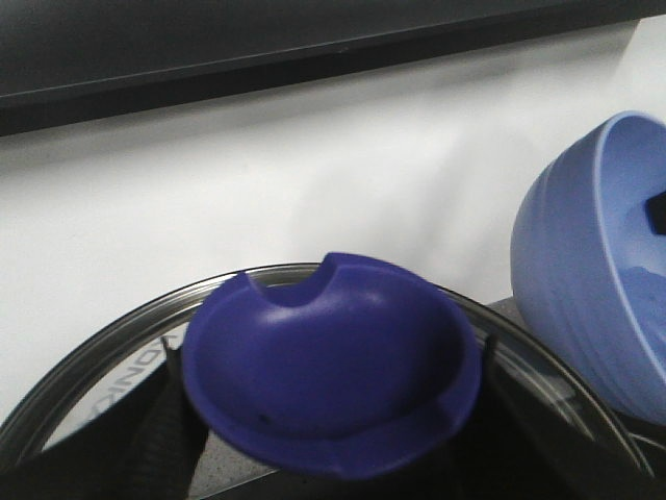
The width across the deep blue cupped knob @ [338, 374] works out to 5.6 cm.
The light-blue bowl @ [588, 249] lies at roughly 22.6 cm from the camera.
